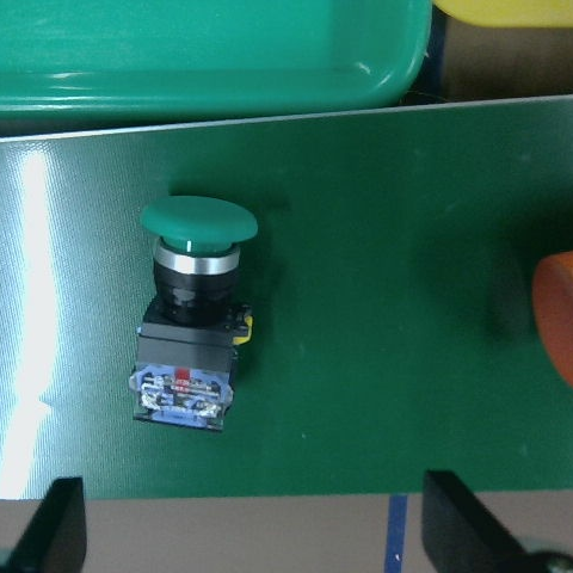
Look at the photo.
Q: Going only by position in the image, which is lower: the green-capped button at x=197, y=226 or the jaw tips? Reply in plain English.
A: The jaw tips are lower in the image.
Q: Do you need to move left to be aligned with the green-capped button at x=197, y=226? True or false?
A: True
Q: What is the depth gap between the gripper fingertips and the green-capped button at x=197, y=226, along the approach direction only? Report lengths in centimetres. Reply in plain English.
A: To be level with the green-capped button at x=197, y=226, the gripper must still advance 2.3 centimetres.
